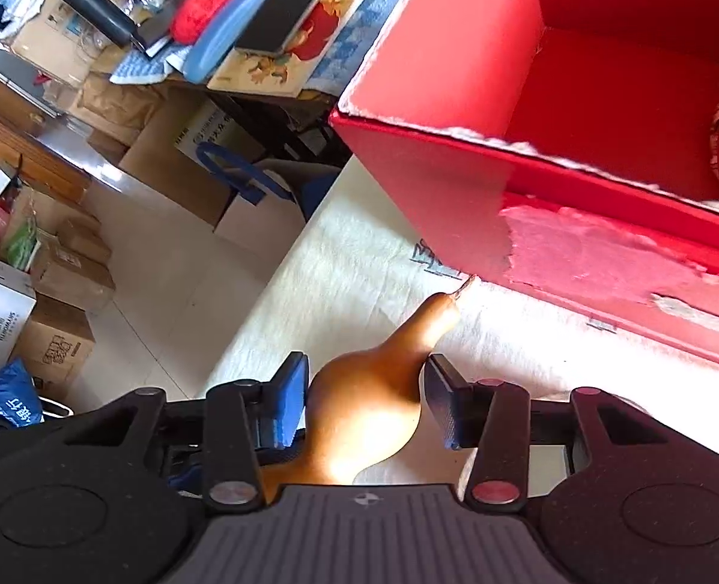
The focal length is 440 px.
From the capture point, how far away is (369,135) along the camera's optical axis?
0.125m

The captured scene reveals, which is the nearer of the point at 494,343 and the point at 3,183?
the point at 494,343

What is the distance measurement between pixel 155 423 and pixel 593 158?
237 mm

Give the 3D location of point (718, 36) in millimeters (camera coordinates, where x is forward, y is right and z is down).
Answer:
(167, 213, -145)

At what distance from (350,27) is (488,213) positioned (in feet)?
1.045

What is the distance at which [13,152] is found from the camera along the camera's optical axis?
5.501 ft

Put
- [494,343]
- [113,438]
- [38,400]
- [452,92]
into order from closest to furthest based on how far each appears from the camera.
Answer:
1. [113,438]
2. [452,92]
3. [494,343]
4. [38,400]

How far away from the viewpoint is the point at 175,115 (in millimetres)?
1079

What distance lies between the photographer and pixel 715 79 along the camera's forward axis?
0.184 m

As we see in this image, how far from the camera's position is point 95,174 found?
213.7 centimetres

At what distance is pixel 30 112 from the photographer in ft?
8.848

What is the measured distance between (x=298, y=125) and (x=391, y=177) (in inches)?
40.35

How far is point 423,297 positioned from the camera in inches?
9.38

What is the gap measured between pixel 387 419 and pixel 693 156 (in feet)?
0.701

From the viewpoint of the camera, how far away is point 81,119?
0.933 m

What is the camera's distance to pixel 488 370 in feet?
0.693

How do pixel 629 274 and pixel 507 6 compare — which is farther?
pixel 507 6

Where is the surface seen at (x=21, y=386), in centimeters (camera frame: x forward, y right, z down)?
(98.4, -95.3, 29.3)

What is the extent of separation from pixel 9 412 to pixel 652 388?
136.2cm

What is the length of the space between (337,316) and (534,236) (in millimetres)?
146

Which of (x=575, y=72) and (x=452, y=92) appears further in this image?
(x=575, y=72)

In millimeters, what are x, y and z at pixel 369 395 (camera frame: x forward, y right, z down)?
(116, 2, 27)

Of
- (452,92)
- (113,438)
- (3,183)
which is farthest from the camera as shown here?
(3,183)
